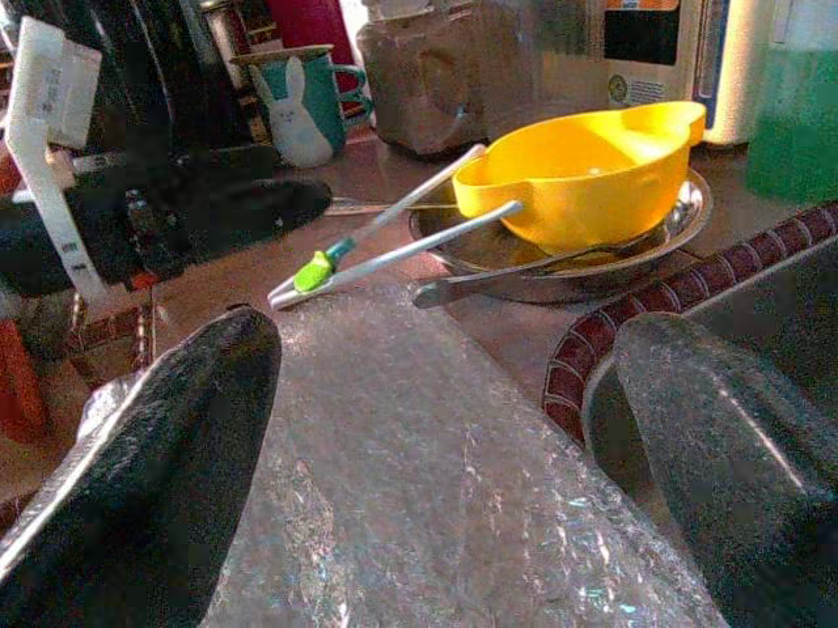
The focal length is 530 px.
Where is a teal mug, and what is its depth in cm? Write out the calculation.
Pixel: (314, 97)
Opposite edges: (290, 48), (338, 149)
Apparent size = √((338 - 290)² + (149 - 48)²) = 112 px
True size ≈ 9.9 cm
Depth = focal length × true size / apparent size = 530 × 9.9 / 112 = 46.8 cm
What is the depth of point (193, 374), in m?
0.071
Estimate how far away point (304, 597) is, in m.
0.149
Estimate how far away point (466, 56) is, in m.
0.420
